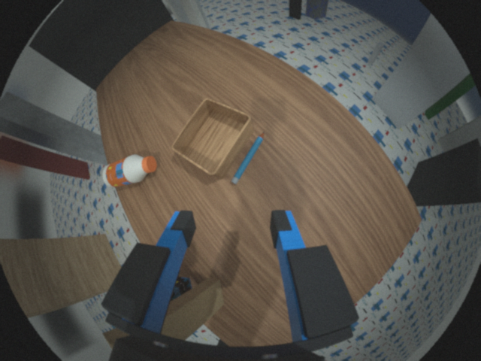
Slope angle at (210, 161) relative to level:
0°
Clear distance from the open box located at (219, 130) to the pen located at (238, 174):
0.5 inches
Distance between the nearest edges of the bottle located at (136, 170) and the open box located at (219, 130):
2.3 inches
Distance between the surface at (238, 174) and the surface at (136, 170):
7.4 inches
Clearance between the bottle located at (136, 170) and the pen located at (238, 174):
5.8 inches
